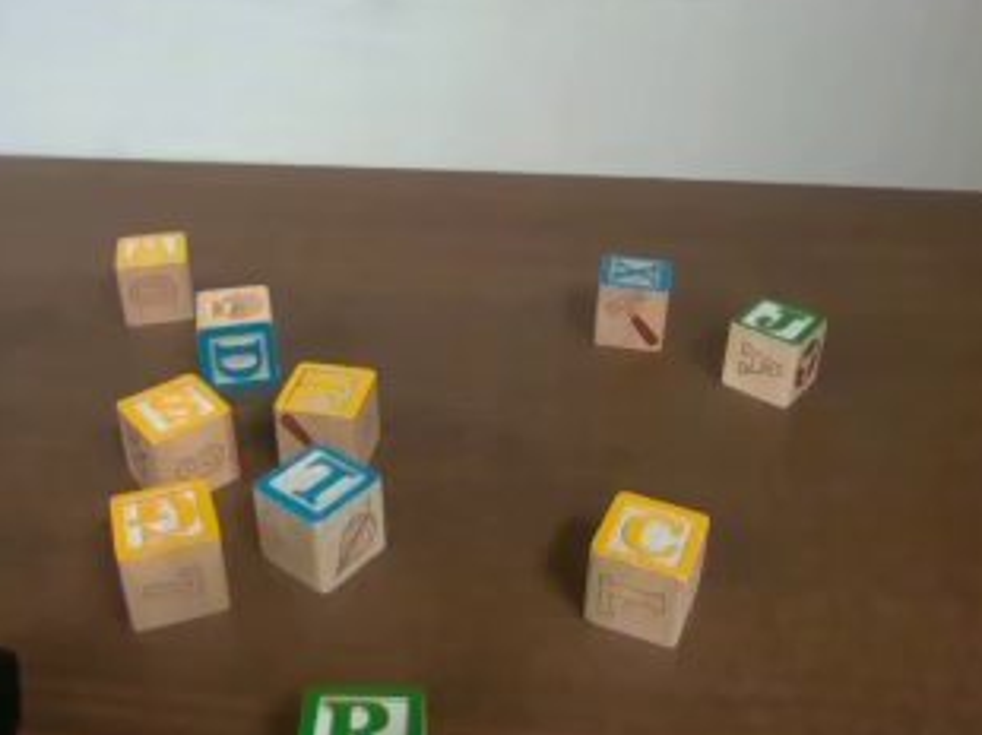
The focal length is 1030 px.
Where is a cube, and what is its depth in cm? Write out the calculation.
Location: (647, 549)
Endpoints: (626, 632), (665, 501)
Size in the image = sqrt((665 - 626)^2 + (632 - 501)^2) = 137 px
True size: about 4.1 cm
Distance from the camera = focal length * true size / size in the image = 1030 * 4.1 / 137 = 30.8 cm
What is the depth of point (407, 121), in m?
0.616
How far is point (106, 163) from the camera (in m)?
0.632
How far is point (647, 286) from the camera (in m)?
0.450
